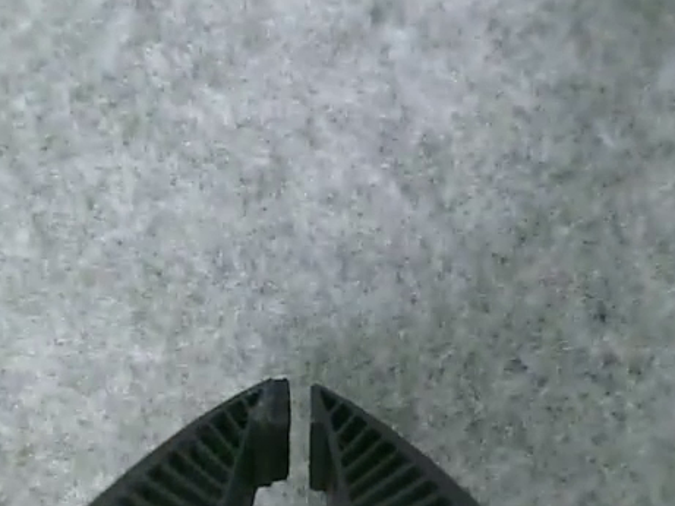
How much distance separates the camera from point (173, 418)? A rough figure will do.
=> 14 cm
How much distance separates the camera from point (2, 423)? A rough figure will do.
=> 14 cm
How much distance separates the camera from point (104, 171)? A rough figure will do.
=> 15 cm
